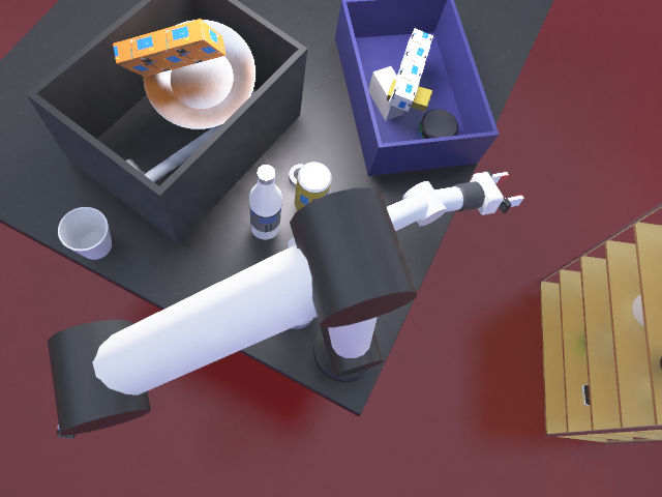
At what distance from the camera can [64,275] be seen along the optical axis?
6.517 feet

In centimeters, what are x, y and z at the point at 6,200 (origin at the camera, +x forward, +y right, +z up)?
(109.4, -64.4, 9.6)

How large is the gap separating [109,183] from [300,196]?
373mm

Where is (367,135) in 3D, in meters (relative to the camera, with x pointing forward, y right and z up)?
(1.167, 0.078, 0.240)

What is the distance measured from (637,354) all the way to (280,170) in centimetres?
122.6

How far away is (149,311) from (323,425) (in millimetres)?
738

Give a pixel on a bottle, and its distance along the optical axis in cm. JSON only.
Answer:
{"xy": [265, 204], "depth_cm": 98.7}

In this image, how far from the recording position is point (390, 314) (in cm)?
110.5

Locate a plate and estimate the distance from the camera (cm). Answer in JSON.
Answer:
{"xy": [205, 85], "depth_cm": 107.2}

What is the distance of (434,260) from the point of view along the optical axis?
7.152 ft

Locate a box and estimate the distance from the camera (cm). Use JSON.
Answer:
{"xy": [411, 69], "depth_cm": 118.5}

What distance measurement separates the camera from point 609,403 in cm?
174.0

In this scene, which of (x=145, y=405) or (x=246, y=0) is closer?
(x=145, y=405)

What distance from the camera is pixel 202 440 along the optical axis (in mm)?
1847

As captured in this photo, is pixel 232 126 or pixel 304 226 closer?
pixel 304 226

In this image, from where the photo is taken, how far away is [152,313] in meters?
1.98

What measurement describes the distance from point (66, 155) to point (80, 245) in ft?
0.64

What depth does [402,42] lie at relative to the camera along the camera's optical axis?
1349mm

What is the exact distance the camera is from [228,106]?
3.483ft

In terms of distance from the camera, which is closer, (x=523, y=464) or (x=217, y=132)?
(x=217, y=132)
